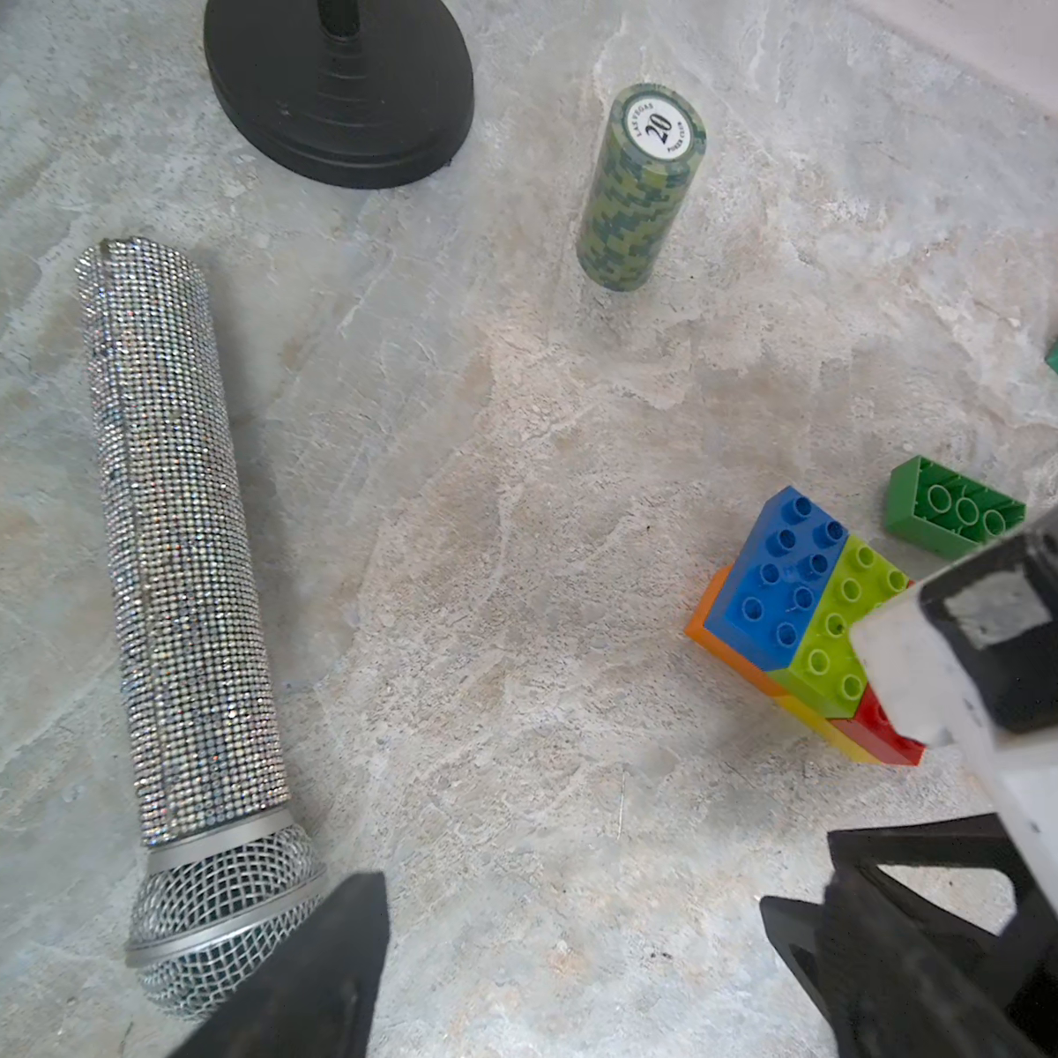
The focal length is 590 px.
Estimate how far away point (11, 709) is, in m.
0.191
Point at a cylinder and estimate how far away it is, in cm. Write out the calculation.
Pixel: (653, 134)
Edge pixels: (595, 176), (683, 200)
Apparent span = √((683 − 595)² + (200 − 176)²) = 91 px
Real span ≈ 3.7 cm
Depth = focal length × real span / apparent span = 590 × 3.7 / 91 = 24.0 cm
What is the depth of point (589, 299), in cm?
28.0
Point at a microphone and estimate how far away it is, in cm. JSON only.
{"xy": [235, 872], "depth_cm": 15.8}
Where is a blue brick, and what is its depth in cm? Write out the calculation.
Pixel: (777, 582)
Edge pixels: (741, 655), (816, 506)
Apparent span = √((816 − 741)² + (655 − 506)²) = 167 px
Real span ≈ 6.2 cm
Depth = focal length × real span / apparent span = 590 × 6.2 / 167 = 21.9 cm
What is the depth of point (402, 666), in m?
0.223
